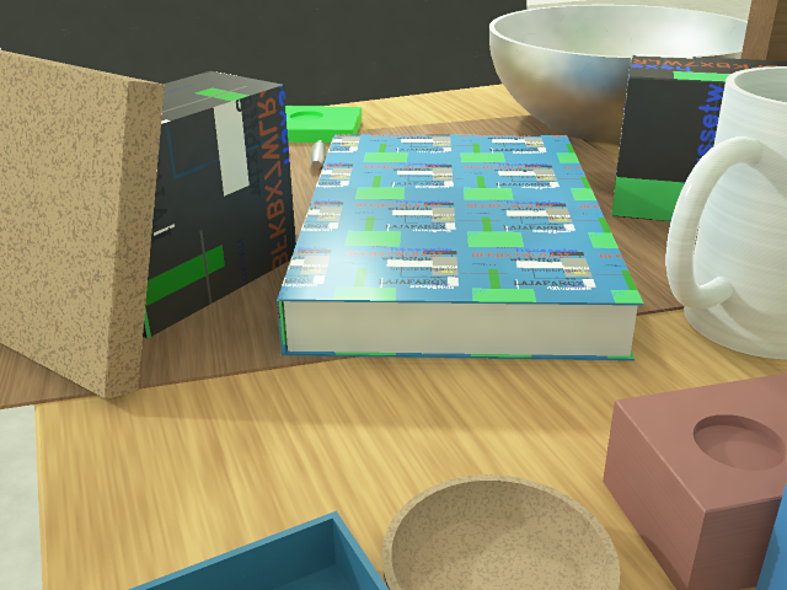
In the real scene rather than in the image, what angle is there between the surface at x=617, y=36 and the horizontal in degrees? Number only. 71
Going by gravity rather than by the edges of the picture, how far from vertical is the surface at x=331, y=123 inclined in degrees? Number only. 89
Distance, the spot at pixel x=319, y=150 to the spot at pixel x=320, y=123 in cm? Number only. 6
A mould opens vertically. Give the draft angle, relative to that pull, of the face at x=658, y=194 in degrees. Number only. 0
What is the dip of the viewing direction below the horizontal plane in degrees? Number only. 29
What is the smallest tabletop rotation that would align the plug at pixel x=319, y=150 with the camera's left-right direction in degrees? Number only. 89
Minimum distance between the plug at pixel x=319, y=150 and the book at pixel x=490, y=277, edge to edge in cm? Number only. 1
